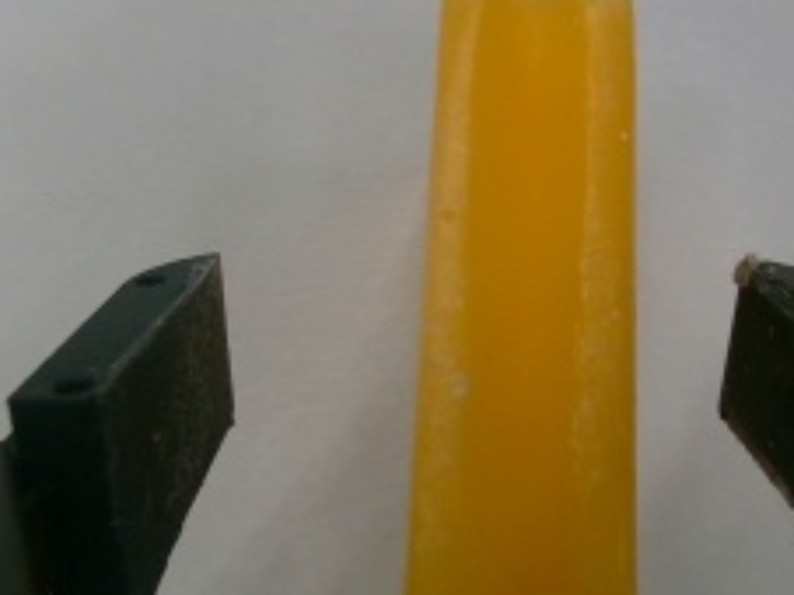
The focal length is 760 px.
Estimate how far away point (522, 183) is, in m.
0.108
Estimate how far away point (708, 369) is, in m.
0.168
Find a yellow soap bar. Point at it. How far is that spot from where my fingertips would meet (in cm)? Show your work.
Where the fingertips would meet: pixel (464, 292), depth ≈ 10.8 cm
Yellow soap bar: pixel (519, 593), depth ≈ 9.7 cm
Forward = object depth − fingertip depth = 9.7 − 10.8 = -1.1 cm
Right of the fingertips ≈ 0.7 cm
Down from the fingertips ≈ 3.9 cm
Straight-line distance = √(forward² + right² + down²) = √((-1.1)² + 0.7² + 3.9²) = 4.1 cm
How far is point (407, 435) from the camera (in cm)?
16.4
